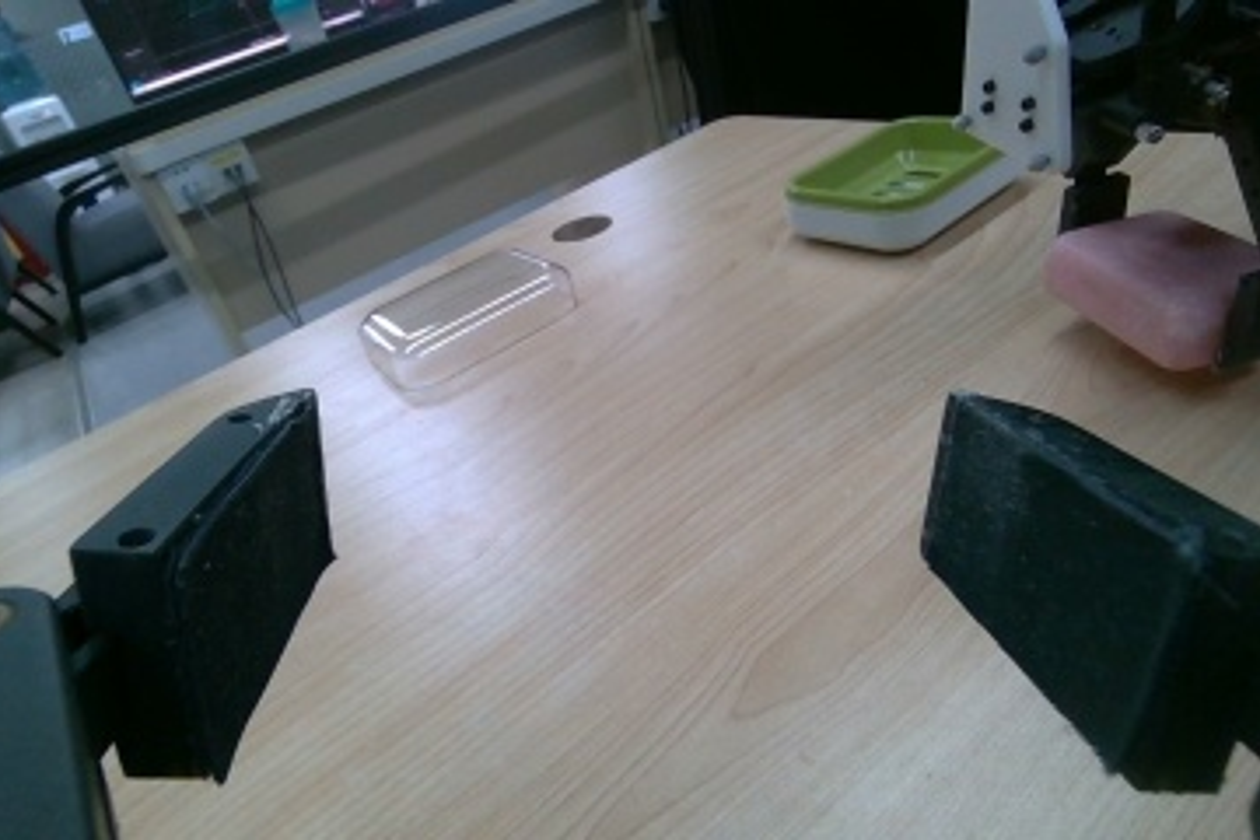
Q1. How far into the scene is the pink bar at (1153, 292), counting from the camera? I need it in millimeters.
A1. 268 mm.

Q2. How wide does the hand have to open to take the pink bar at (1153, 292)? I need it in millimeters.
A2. 68 mm.

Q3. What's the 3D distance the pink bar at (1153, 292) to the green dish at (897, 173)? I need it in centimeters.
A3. 26.6 cm.

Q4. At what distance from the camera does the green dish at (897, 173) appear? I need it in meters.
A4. 0.506 m.

